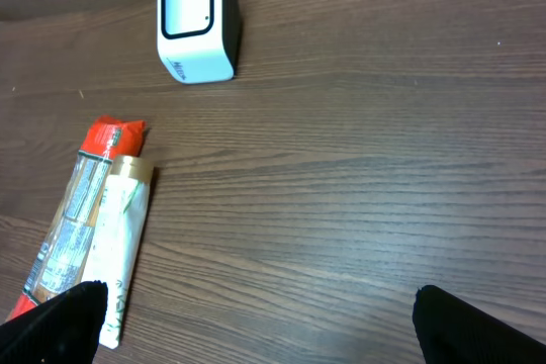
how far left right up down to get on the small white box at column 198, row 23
7.4 cm to the left and 8.0 cm up
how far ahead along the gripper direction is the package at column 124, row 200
about 25.7 cm
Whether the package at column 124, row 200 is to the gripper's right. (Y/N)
N
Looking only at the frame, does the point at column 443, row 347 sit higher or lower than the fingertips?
lower
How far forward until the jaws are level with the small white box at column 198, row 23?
about 35.1 cm
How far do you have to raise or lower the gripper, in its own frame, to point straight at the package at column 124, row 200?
10.5 cm down
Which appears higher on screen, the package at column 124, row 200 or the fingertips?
the package at column 124, row 200
